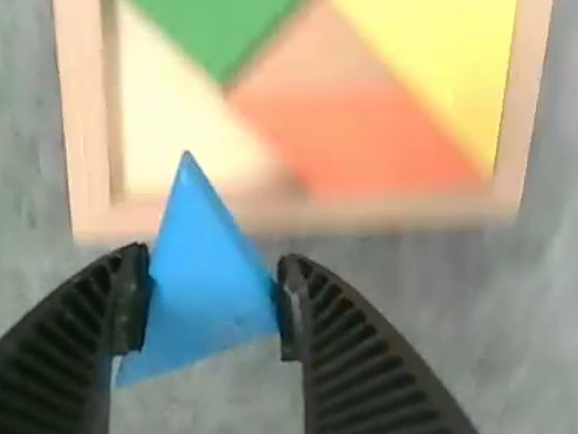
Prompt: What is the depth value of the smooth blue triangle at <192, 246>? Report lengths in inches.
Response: ~4.7in.

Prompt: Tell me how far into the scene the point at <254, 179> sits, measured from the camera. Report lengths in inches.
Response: ~7.3in.

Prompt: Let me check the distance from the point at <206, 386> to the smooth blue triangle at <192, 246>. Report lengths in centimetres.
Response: ~10.3cm.

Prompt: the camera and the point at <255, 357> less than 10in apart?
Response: Yep.

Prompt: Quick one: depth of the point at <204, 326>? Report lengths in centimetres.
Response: ~12.3cm.

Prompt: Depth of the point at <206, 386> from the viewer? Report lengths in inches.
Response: ~8.3in.

